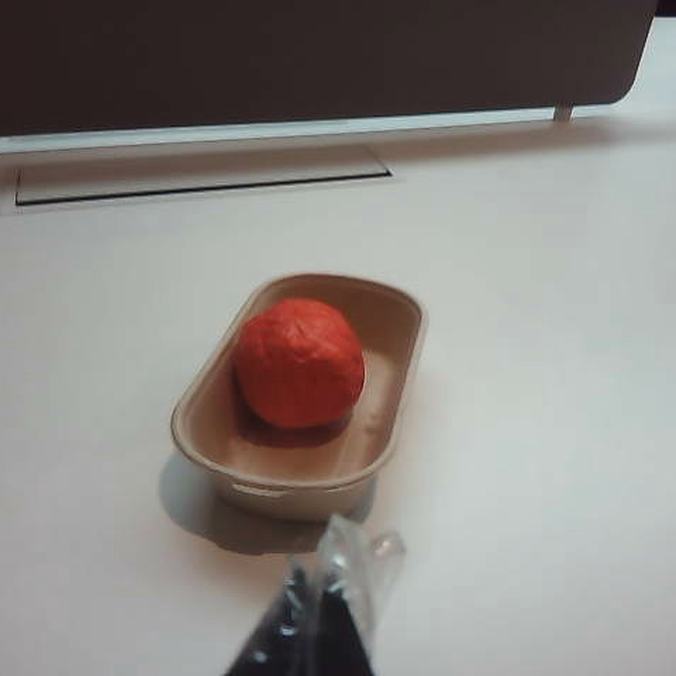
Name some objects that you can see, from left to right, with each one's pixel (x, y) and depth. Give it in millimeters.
- red ball: [297, 362], 336 mm
- beige oval container: [311, 475], 353 mm

